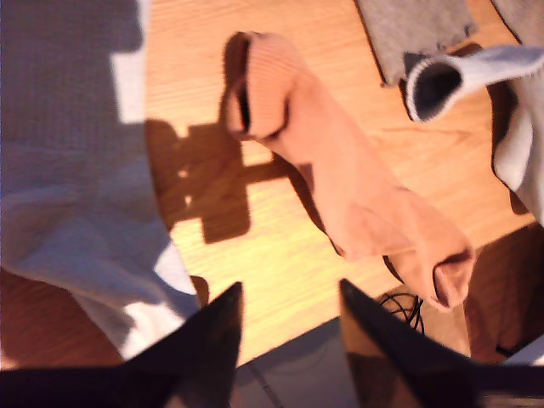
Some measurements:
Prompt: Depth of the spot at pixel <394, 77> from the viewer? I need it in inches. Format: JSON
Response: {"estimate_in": 10.4}

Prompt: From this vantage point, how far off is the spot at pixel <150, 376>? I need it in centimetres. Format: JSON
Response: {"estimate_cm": 6.5}

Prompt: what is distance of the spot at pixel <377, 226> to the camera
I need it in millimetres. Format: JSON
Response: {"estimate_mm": 269}

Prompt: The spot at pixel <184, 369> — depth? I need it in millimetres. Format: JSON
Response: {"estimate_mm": 80}

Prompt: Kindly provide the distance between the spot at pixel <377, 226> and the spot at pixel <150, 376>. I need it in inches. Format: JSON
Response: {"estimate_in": 8.8}

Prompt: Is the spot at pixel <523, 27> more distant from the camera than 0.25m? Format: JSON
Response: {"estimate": true}

